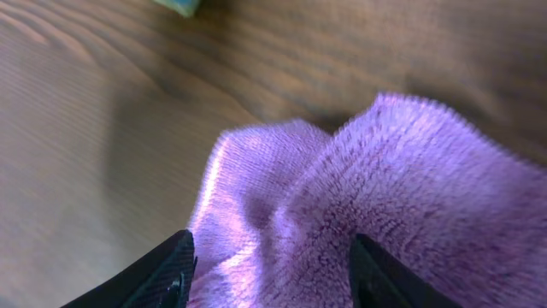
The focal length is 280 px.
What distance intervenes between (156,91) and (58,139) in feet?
0.314

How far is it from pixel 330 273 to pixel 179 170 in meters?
0.116

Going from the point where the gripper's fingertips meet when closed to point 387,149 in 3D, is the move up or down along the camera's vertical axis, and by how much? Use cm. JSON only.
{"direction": "up", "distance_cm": 3.6}

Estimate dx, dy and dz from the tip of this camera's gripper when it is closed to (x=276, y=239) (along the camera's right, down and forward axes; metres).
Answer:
(0.003, 0.003, 0.027)

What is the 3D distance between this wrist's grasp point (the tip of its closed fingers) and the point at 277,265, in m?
0.028

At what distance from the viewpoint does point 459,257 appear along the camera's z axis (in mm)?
104

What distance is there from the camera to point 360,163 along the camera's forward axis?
11.0cm

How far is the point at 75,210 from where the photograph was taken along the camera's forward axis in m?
0.202

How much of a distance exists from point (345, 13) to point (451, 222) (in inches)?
5.07

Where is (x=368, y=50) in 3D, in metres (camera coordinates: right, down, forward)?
(0.056, -0.059, 0.159)

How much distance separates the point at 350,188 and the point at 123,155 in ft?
0.533

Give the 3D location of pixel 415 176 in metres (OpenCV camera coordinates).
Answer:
(0.056, 0.009, 0.106)

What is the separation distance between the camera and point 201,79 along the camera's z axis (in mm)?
188

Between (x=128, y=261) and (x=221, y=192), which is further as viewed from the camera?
(x=128, y=261)

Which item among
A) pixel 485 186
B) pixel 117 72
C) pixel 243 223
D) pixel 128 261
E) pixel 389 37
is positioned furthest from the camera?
pixel 117 72

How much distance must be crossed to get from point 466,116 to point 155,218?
191 millimetres

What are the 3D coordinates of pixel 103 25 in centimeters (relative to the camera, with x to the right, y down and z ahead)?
(-13.6, -10.4, 22.3)

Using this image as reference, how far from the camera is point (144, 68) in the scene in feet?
0.669

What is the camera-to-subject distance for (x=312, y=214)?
117 mm

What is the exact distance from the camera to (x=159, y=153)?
18.9 cm

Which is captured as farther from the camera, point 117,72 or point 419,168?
point 117,72

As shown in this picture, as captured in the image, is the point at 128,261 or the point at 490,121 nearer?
the point at 490,121

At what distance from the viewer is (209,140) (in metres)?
0.179

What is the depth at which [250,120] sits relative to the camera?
17.3cm

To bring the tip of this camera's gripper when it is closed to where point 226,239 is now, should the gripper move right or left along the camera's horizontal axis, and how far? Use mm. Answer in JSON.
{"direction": "left", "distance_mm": 21}

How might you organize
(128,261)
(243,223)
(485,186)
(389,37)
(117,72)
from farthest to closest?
(117,72) > (128,261) > (389,37) > (243,223) > (485,186)

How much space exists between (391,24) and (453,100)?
55 mm
